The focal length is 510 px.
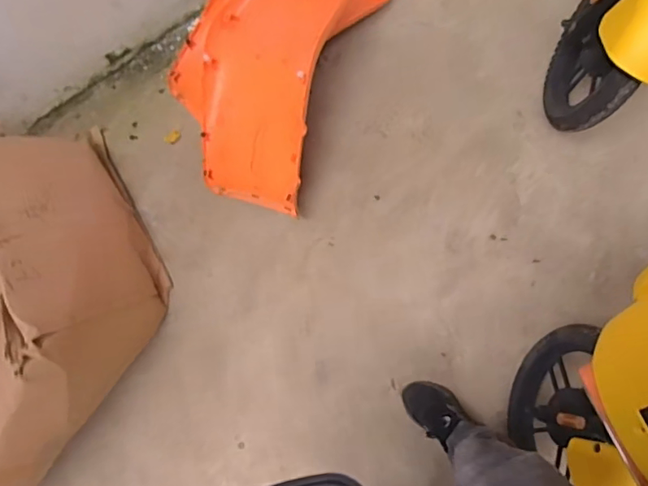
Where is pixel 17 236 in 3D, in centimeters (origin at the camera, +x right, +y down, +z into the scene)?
(-63.2, -0.9, 115.7)

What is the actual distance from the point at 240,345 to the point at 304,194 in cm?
44.4

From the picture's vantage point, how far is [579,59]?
46.63 inches

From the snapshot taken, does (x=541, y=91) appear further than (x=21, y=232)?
Yes

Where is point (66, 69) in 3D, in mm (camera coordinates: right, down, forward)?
(-676, -457, 1497)

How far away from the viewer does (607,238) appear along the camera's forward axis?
47.33 inches

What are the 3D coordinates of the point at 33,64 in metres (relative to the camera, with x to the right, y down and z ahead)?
(-0.725, -0.447, 1.435)

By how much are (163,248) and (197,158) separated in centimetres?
26.9

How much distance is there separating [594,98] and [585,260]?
15.76 inches

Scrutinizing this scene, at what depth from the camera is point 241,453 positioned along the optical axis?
1.36 m

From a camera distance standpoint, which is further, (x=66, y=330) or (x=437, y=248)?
(x=437, y=248)

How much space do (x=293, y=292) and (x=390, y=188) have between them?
1.247 feet

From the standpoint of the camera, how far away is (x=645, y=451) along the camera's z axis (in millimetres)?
610

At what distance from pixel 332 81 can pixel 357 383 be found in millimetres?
826

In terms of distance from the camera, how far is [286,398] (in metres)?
1.35

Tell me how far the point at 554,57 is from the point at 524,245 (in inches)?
19.02

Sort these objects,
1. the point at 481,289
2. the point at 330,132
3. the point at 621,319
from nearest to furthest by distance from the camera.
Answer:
the point at 621,319, the point at 481,289, the point at 330,132

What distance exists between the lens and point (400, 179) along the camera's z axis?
4.425ft

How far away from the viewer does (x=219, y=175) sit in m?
1.40

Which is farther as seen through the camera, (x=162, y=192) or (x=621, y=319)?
(x=162, y=192)

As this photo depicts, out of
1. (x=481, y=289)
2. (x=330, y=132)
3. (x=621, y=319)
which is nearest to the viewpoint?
(x=621, y=319)

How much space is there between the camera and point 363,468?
125.9 cm

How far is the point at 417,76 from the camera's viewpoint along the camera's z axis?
1.39 m
